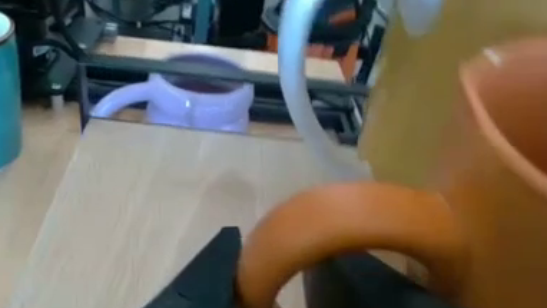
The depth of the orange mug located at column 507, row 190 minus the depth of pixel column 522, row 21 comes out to -5.1 cm.
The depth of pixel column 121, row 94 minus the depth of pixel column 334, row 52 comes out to -159.5 cm.
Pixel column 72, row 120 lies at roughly 46.4 cm from the camera.
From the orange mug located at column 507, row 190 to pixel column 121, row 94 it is 31.9 cm.
